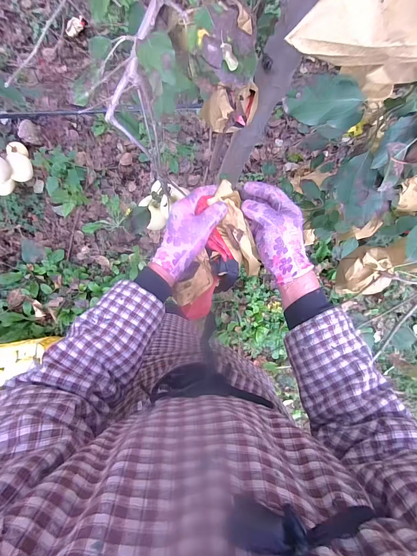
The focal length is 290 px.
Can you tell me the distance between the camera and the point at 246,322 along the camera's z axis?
4.142 feet

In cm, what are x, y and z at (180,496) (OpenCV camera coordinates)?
(-1.8, 14.1, 18.6)

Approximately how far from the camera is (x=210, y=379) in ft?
1.35

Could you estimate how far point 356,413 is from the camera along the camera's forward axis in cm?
33.3

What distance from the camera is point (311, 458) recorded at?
247 millimetres

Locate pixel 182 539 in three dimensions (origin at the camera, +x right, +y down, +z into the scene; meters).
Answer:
(-0.015, 0.147, 0.162)

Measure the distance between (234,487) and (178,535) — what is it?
0.04 m

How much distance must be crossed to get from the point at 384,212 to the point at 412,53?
366 millimetres

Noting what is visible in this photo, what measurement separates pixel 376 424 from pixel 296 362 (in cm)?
11.1

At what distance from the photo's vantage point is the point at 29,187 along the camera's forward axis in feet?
4.32

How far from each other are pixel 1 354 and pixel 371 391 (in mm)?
1299

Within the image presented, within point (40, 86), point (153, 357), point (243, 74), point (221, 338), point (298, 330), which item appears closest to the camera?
point (243, 74)

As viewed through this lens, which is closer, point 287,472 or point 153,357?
point 287,472

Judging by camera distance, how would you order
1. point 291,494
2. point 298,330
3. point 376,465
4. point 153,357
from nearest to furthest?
1. point 291,494
2. point 376,465
3. point 298,330
4. point 153,357

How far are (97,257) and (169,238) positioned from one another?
102.2 cm

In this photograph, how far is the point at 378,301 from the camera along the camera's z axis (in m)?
1.30

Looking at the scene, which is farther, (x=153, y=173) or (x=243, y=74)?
(x=153, y=173)

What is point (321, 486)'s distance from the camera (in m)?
0.22

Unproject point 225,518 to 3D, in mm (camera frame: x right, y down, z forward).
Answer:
(10, 143, 171)

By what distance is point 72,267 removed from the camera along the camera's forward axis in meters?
1.29

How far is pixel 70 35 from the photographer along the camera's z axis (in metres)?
1.48

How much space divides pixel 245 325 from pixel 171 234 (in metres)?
0.91
